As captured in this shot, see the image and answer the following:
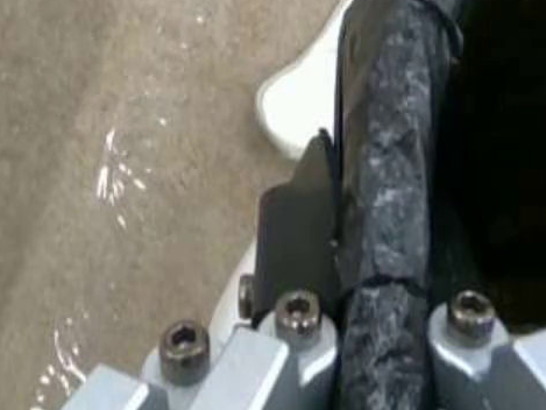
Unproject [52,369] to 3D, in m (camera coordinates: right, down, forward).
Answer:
(-0.173, 0.097, 0.459)

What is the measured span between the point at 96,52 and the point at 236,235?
197mm

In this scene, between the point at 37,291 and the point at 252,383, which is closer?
the point at 252,383

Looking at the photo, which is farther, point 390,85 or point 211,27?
point 211,27

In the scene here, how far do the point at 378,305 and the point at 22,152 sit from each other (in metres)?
0.48

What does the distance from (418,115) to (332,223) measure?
0.076 feet

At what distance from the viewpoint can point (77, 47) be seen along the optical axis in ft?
1.84

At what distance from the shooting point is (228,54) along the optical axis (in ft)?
1.93

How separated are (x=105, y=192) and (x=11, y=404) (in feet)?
0.49

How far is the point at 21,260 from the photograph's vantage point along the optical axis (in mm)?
482

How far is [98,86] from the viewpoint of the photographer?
549 mm

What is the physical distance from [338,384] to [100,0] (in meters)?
0.55

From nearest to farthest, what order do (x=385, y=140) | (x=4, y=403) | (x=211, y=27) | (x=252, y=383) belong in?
(x=252, y=383), (x=385, y=140), (x=4, y=403), (x=211, y=27)

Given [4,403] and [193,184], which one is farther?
[193,184]

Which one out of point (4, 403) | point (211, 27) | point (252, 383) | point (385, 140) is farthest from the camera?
point (211, 27)

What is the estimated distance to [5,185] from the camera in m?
0.50

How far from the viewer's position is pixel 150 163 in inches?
21.00

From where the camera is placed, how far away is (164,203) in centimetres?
52.3

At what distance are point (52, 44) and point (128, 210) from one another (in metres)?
0.15

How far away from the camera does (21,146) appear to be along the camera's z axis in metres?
0.52

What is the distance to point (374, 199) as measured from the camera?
0.10 meters

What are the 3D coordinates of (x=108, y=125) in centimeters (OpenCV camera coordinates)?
(-15.3, -5.6, 53.8)

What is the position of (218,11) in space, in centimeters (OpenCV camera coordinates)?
(-5.8, -15.6, 60.6)
